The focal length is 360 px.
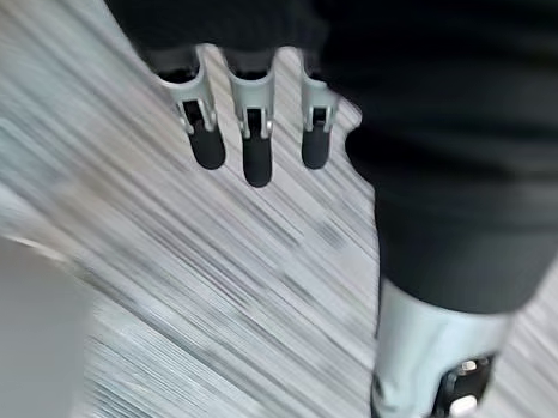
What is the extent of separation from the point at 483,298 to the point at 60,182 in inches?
20.75

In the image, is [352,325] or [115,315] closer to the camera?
[115,315]

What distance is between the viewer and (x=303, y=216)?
605mm

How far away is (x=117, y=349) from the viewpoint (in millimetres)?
472

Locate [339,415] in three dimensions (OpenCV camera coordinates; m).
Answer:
(0.100, 0.338, 0.565)

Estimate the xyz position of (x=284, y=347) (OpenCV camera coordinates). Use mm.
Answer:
(9, 218, 553)

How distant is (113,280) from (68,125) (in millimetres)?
210

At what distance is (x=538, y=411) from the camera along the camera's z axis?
2.403 feet

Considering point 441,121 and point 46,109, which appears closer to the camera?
point 441,121

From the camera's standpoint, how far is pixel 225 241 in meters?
0.549

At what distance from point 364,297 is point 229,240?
26.0cm

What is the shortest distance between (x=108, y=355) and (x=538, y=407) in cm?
86.6

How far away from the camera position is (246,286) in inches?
21.58

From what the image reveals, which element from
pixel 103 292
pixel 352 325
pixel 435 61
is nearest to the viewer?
pixel 435 61

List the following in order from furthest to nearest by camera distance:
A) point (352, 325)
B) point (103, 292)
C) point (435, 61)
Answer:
point (352, 325) > point (103, 292) > point (435, 61)

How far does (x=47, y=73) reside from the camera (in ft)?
1.635

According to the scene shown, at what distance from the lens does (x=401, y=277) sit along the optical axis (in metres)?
0.067

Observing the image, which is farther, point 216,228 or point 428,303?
point 216,228

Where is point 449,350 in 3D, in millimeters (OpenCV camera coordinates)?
(31, 26, 64)

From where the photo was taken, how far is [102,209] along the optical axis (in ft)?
1.620

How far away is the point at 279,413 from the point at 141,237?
33.3 cm

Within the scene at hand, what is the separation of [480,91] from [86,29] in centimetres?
60.0

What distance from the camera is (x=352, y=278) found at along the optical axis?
0.617 metres
